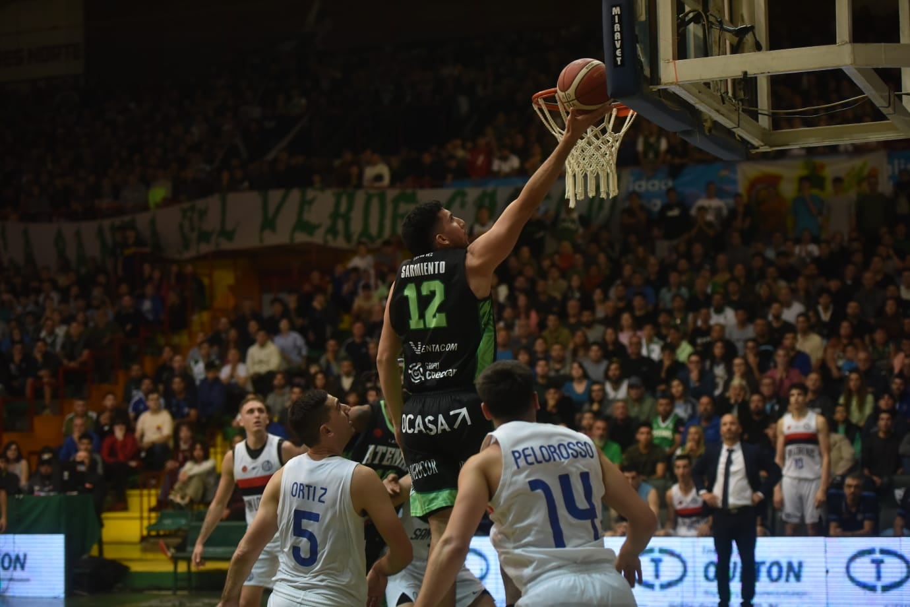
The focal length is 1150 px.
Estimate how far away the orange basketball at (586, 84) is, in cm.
587.5
